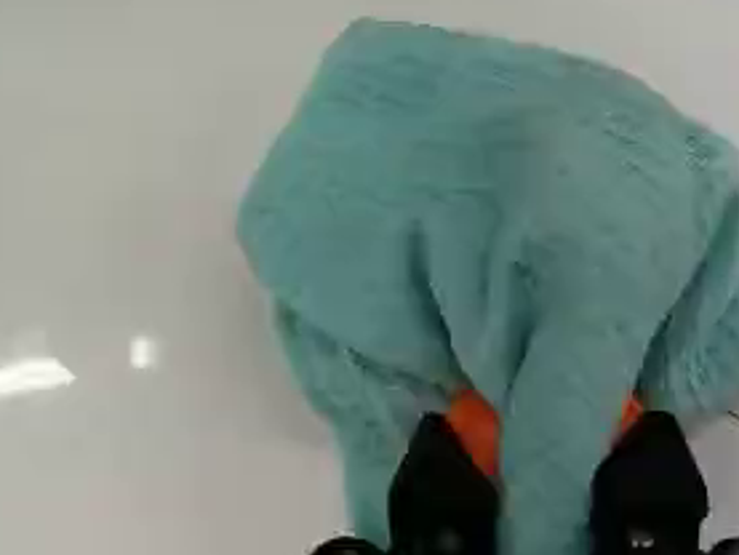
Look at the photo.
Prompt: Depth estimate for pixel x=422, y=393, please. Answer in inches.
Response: Estimated at 7.0 inches.

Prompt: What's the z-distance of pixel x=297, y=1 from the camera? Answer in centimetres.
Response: Its depth is about 29.3 centimetres.

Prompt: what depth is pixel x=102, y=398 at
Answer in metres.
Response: Maybe 0.245 metres.

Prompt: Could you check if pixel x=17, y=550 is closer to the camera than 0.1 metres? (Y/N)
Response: N

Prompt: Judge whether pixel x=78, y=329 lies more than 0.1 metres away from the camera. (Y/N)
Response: Y

